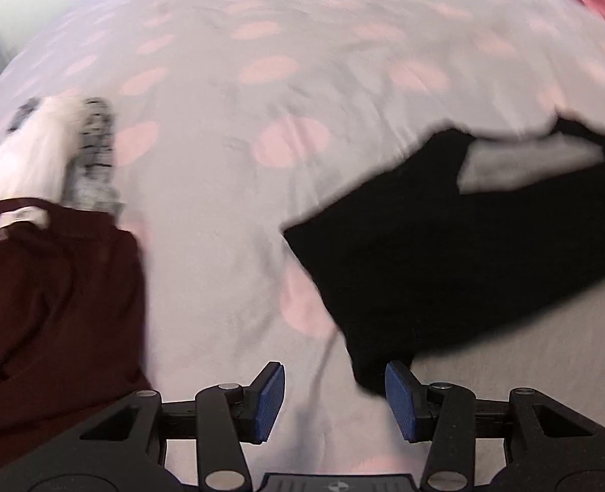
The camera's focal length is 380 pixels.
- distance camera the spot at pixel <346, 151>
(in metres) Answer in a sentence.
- In this image, the depth of the spot at pixel <346, 151> is roughly 0.319 metres.
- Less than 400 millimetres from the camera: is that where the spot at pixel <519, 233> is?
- Yes.
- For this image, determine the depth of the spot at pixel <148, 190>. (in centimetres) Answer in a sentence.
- The spot at pixel <148, 190> has a depth from the camera of 32.2 centimetres.
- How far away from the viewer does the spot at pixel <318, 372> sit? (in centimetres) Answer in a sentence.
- The estimated depth of the spot at pixel <318, 372> from the camera is 21.7 centimetres.
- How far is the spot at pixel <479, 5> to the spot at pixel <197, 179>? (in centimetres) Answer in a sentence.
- The spot at pixel <479, 5> and the spot at pixel <197, 179> sit about 60.7 centimetres from each other.
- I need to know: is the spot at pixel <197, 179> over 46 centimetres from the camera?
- No.
